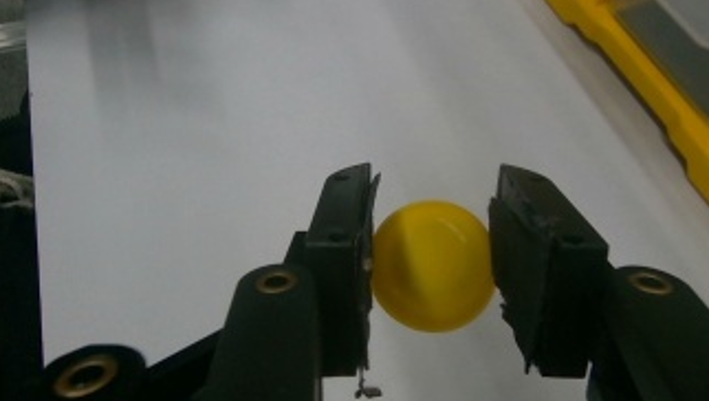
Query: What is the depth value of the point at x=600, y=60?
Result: 32.7 cm
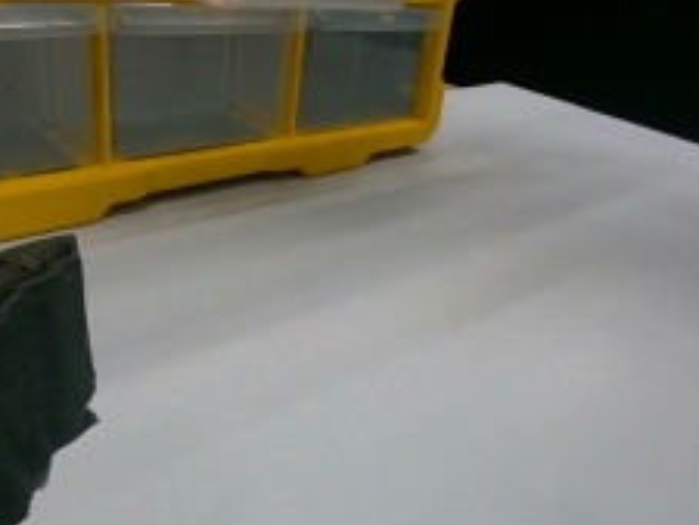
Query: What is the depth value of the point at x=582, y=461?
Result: 23.2 cm
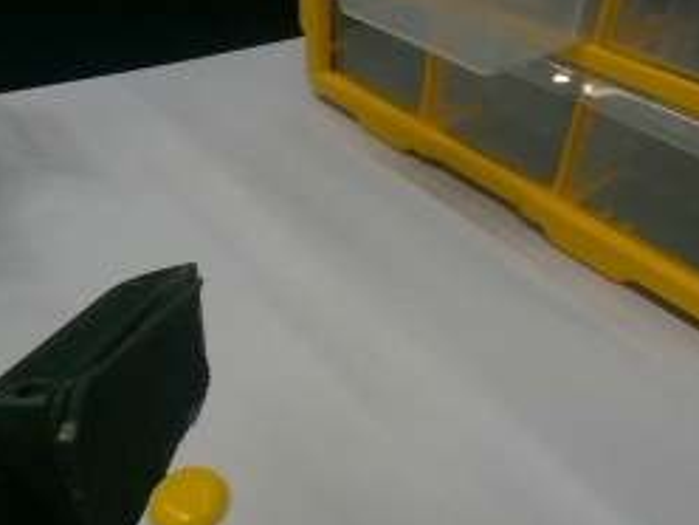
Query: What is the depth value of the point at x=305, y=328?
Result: 31.4 cm
